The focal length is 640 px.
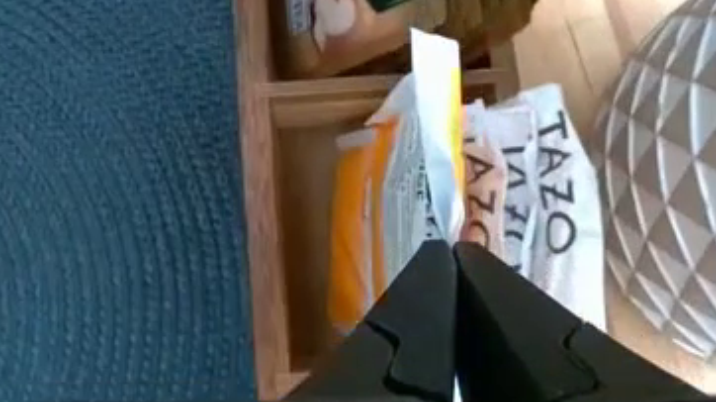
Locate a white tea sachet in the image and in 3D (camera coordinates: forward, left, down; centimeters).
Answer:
(436, 123), at (11.0, -1.4, -1.3)

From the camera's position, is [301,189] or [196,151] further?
[196,151]

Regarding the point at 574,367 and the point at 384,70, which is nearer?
the point at 574,367

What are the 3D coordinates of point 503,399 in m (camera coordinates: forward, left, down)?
(0.073, -0.017, 0.022)

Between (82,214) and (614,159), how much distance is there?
0.171 metres

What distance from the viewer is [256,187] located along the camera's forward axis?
0.564 feet

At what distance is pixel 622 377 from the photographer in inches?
2.39

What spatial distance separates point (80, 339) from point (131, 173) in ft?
0.183

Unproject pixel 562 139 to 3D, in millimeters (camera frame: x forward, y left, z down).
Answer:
(150, -49, -15)

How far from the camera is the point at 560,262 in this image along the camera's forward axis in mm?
147

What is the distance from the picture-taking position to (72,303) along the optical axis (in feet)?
0.705

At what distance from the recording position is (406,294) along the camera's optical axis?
8.3 centimetres

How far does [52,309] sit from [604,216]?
179mm

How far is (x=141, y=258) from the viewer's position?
217 mm

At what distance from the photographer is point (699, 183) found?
135 mm

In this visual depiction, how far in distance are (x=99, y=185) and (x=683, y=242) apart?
17.9cm

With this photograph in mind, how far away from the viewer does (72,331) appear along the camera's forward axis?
0.702 feet

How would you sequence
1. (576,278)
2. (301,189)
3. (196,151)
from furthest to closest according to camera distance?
(196,151)
(301,189)
(576,278)
